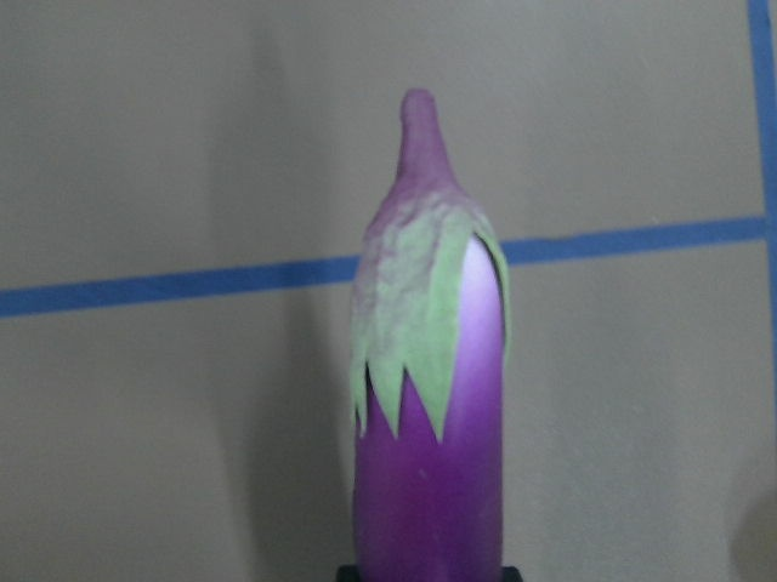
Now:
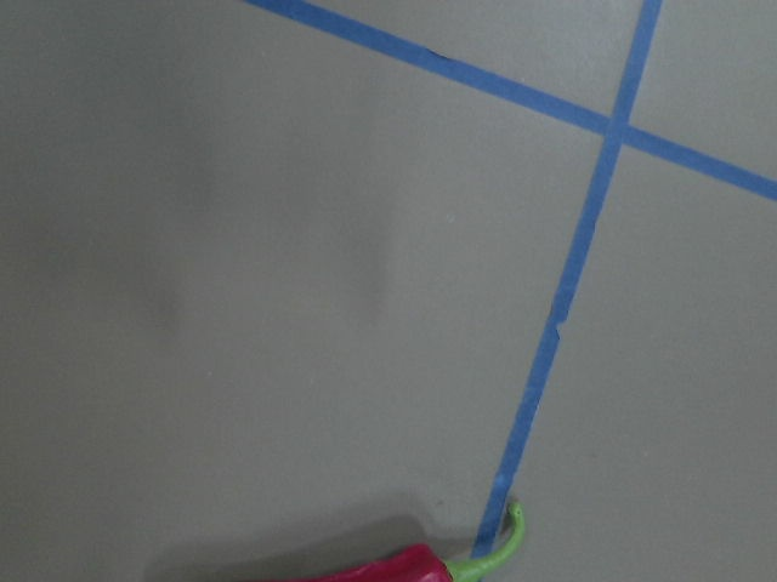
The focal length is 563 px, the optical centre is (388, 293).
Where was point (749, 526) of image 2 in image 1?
out of view
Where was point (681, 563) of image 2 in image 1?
out of view
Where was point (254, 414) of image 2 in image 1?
out of view
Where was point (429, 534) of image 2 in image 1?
out of view
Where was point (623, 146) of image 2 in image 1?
out of view
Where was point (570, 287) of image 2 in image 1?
out of view
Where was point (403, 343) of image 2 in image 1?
out of view
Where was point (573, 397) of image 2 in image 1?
out of view
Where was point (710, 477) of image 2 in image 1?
out of view
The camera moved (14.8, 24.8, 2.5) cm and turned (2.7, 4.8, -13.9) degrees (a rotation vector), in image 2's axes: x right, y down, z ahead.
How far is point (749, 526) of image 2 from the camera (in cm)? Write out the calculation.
Match in image 1: out of view, so can't triangulate
Depth by eye ≈ 30.4 cm
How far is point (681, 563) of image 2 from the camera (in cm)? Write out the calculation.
Match in image 1: out of view, so can't triangulate
Depth by eye ≈ 29.8 cm
